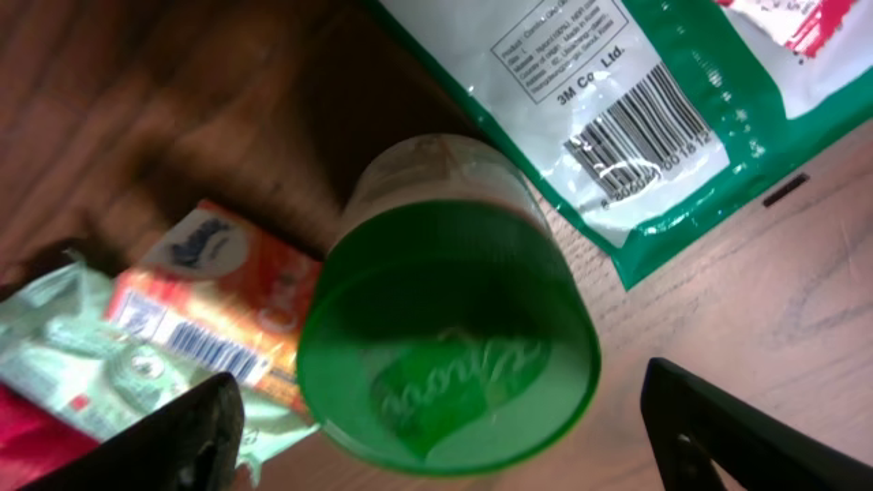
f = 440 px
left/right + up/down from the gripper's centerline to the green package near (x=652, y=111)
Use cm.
right by 6.9 / up by 5.1

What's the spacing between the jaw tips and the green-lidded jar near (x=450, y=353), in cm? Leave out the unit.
1.3

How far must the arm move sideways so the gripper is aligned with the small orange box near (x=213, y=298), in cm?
left by 6.3

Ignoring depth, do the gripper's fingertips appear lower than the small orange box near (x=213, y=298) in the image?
yes

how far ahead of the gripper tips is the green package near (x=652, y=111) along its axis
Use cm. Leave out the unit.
7.1

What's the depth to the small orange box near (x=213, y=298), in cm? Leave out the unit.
12.7

